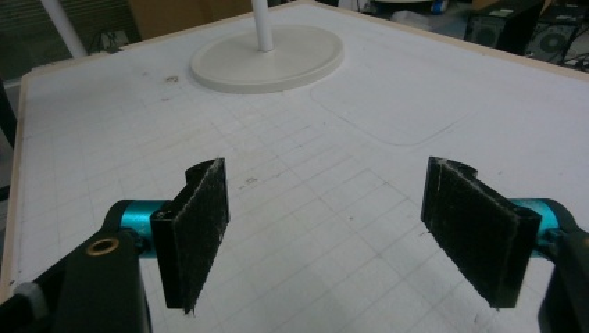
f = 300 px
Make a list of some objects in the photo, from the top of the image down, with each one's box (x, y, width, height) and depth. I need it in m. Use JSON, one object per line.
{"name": "white pole", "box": [253, 0, 21, 53], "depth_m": 0.376}
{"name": "black computer tower", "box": [464, 0, 79, 54], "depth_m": 1.245}
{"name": "black computer tower", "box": [526, 4, 62, 60], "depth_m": 1.225}
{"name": "white round stand", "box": [190, 25, 153, 69], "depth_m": 0.388}

